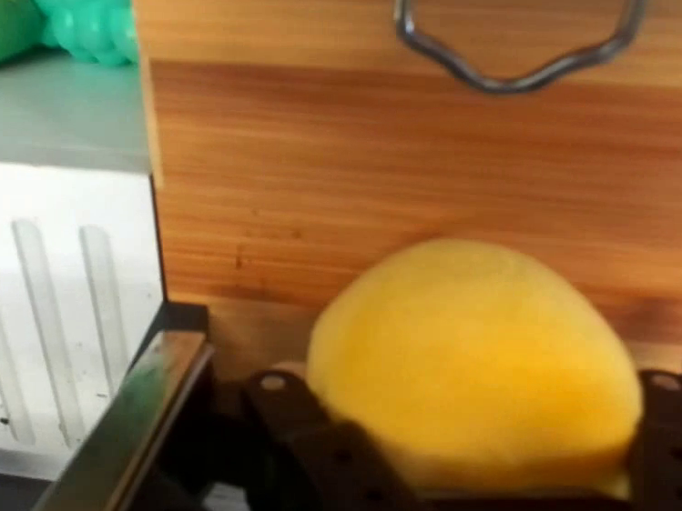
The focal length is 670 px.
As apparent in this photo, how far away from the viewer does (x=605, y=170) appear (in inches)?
5.37

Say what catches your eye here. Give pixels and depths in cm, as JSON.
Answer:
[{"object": "orange plushy", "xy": [477, 365], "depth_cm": 11.3}]

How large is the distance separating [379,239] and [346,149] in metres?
0.022

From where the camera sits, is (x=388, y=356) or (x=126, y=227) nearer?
(x=388, y=356)

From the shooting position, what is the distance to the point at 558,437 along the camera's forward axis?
10.5 cm

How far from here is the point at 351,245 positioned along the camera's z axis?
15.2 centimetres

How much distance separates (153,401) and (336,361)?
0.033 m

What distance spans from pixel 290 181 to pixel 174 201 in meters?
0.028

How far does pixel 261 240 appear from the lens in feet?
0.508

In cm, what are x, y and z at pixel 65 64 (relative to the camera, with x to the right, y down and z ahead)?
(-9.3, -6.5, 22.3)

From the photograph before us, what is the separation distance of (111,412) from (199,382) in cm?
1.8

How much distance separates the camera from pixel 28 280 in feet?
0.562

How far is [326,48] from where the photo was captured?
13.0cm

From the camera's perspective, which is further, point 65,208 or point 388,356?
point 65,208

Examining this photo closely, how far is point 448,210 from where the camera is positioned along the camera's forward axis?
0.476 feet

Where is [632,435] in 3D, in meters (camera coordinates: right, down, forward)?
(0.044, 0.027, 0.102)

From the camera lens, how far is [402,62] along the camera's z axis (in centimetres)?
13.0

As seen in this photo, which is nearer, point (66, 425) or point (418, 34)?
point (418, 34)
